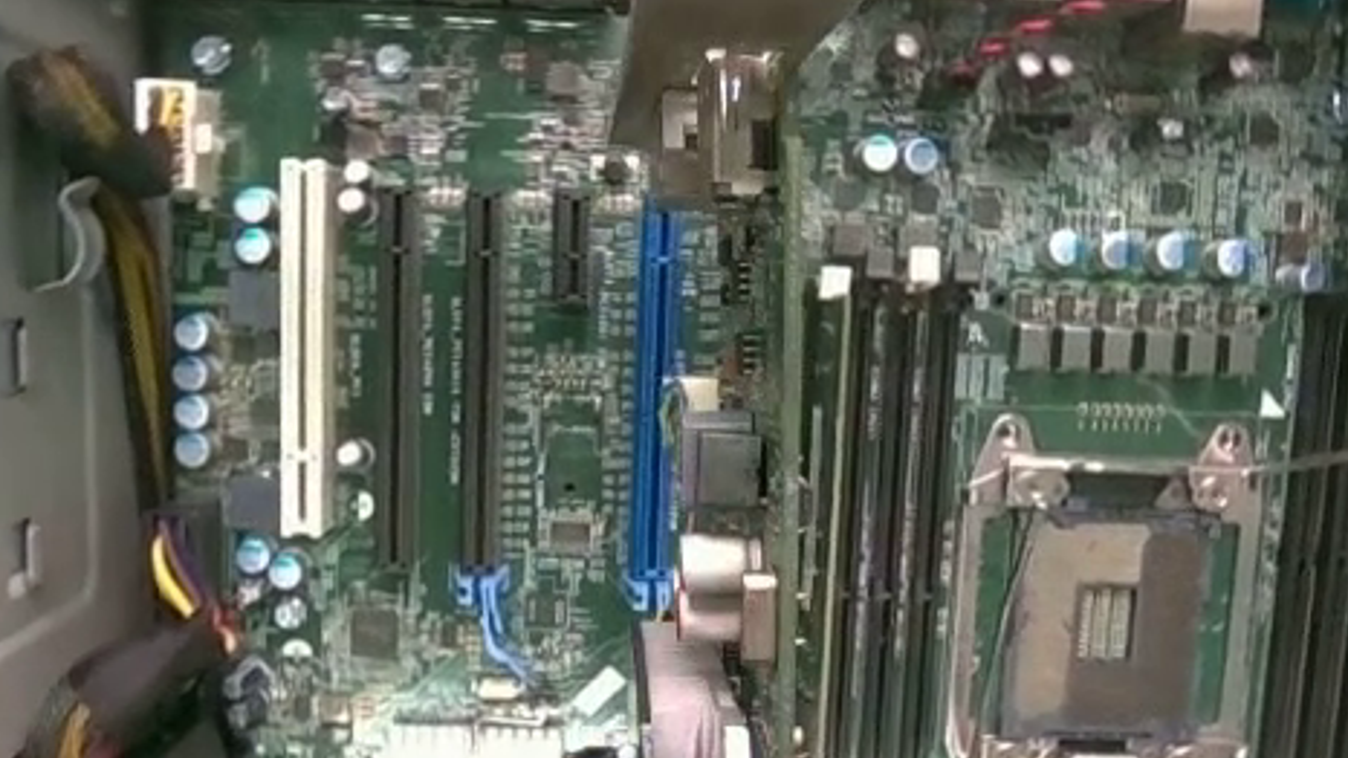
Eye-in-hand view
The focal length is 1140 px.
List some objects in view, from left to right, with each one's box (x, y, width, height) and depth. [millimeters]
- black cable bundle: [6, 49, 165, 463]; 197 mm
- white PCI slot: [281, 159, 55, 379]; 256 mm
- black RAM slot: [373, 188, 52, 379]; 261 mm
- black RAM slot: [460, 194, 43, 376]; 261 mm
- black RAM slot: [550, 194, 40, 116]; 263 mm
- blue PCIe slot: [622, 203, 61, 410]; 272 mm

